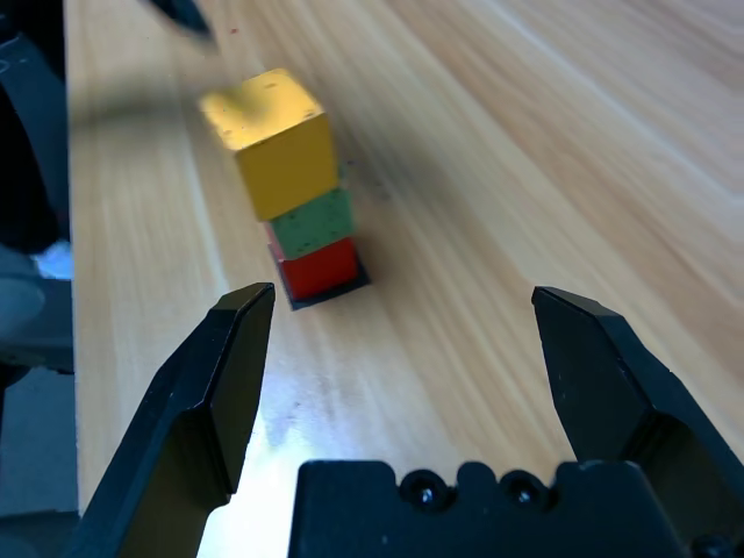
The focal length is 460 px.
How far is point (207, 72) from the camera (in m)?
0.41
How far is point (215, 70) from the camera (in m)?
0.41
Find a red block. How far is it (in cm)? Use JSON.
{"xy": [314, 273], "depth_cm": 25.3}
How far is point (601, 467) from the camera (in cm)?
6.2
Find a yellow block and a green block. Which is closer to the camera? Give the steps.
Yellow block: at (267, 119), depth ≈ 17.9 cm
Green block: at (314, 226), depth ≈ 22.3 cm
Depths: 17.9 < 22.3
Closer to the camera: yellow block
